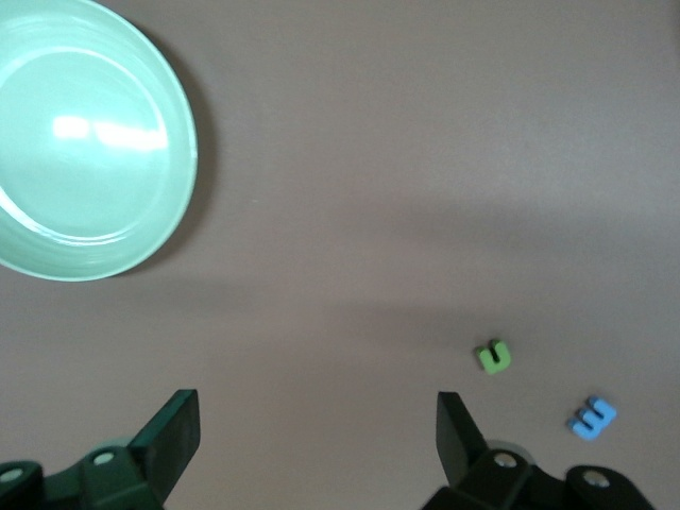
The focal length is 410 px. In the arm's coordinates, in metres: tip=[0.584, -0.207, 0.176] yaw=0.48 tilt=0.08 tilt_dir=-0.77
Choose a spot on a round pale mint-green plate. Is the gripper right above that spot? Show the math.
Round pale mint-green plate: at (98, 133)
Where the gripper would land: (325, 298)
Offset right in the picture ≈ -0.167 m
Offset up in the picture ≈ 0.136 m
Picture right, in the arm's axes = (cos(yaw), sin(yaw)) = (cos(0.48), sin(0.48)) = (0.887, 0.462)
Picture up, in the arm's axes = (-sin(yaw), cos(yaw)) = (-0.462, 0.887)
Move = offset right * picture right + offset up * picture up = -0.167 * (0.887, 0.462) + 0.136 * (-0.462, 0.887) = (-0.211, 0.043) m
New position = tip + move = (0.584, -0.207) + (-0.211, 0.043) = (0.373, -0.164) m
Distance to move = sqrt((-0.211)^2 + 0.043^2) = 0.215 m
Lined up (within 0.02 m)? 0.215 >= 0.02, so no
